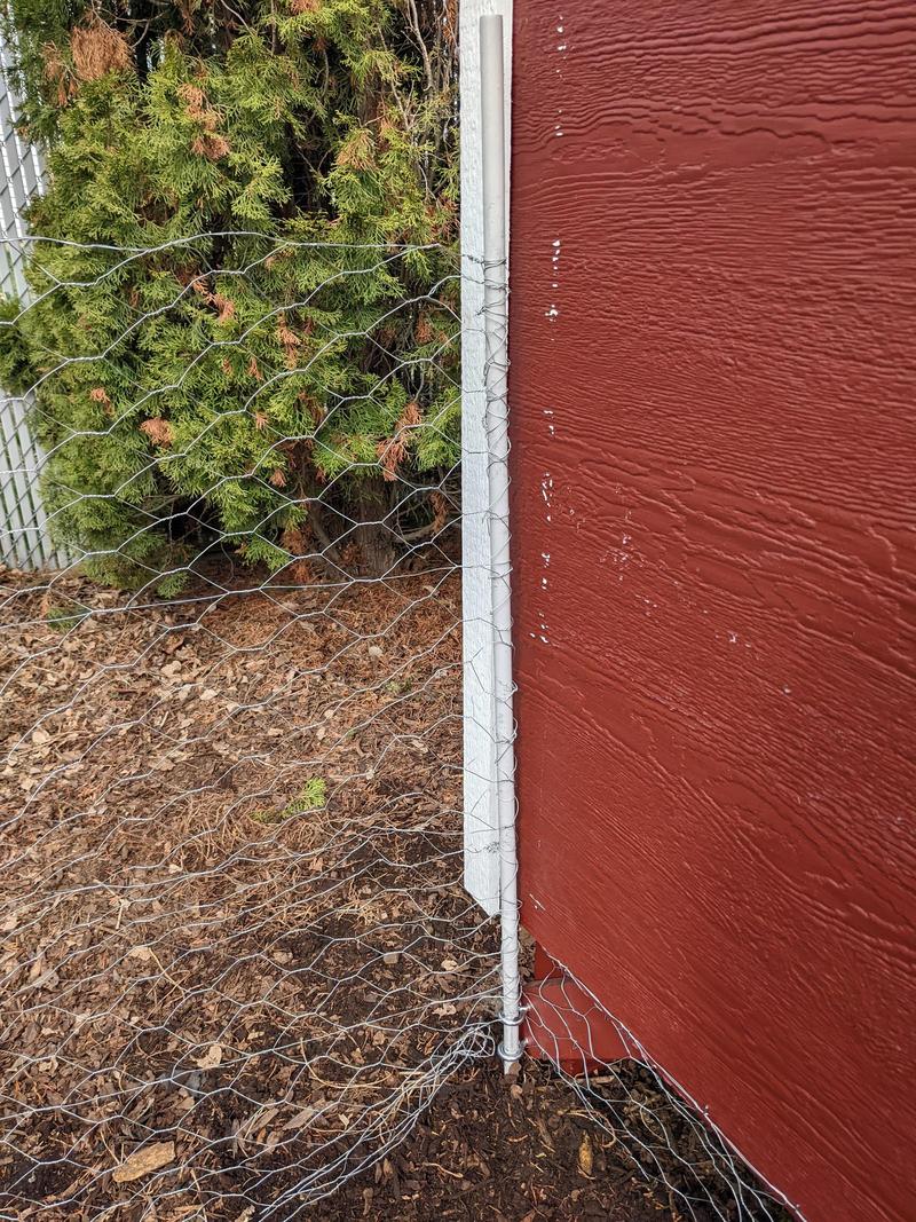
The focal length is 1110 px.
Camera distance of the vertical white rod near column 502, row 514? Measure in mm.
Its depth is about 1260 millimetres.
